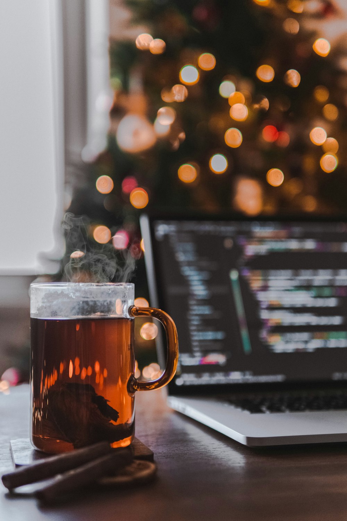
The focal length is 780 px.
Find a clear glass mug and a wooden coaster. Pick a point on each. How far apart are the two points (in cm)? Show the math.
Clear glass mug: at (88, 363), depth ≈ 57.0 cm
Wooden coaster: at (34, 455), depth ≈ 56.7 cm
Offset across the image ≈ 7.7 cm
Depth offset = 57.0 - 56.7 = 0.3 cm
Total distance = √(offset across the image² + depth offset²) = √(7.7² + 0.3²) = 7.7 cm
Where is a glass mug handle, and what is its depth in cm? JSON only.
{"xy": [170, 349], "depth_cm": 60.3}
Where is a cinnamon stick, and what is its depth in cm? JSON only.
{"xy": [86, 474], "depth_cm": 50.0}
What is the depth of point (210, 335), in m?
0.817
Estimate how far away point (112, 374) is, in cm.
57.9
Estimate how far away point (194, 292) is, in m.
0.832
